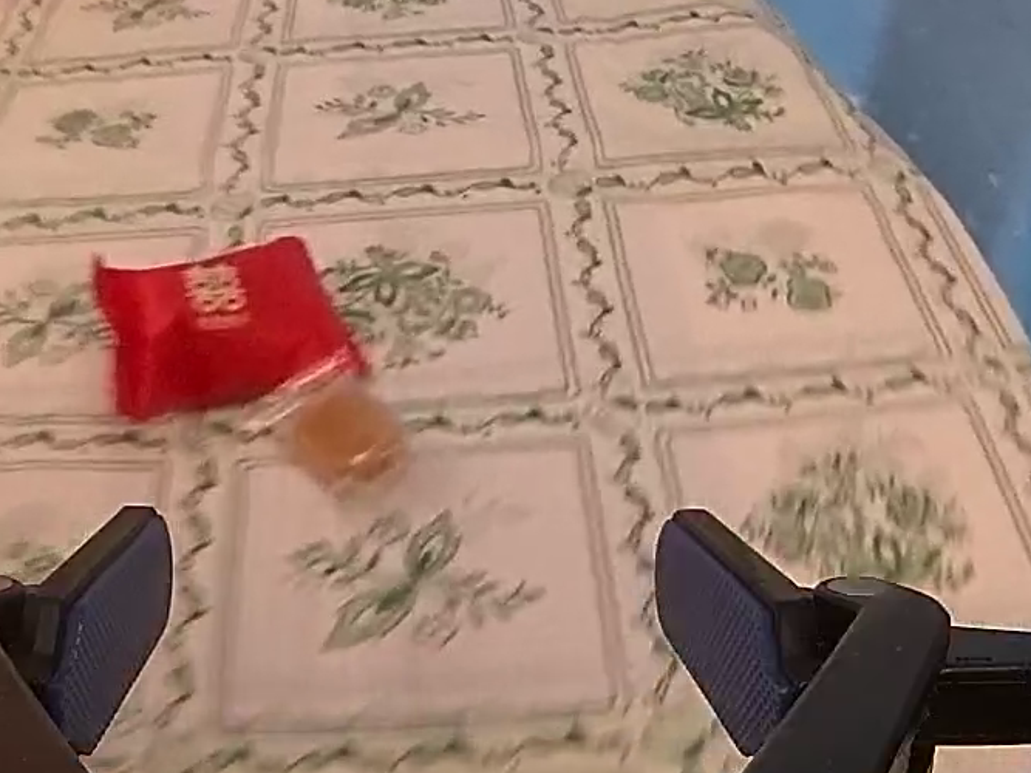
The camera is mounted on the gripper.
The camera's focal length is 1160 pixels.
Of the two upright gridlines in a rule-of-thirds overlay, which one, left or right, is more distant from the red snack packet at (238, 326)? right
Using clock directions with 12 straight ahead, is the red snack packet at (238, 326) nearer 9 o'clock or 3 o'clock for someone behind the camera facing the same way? 9 o'clock
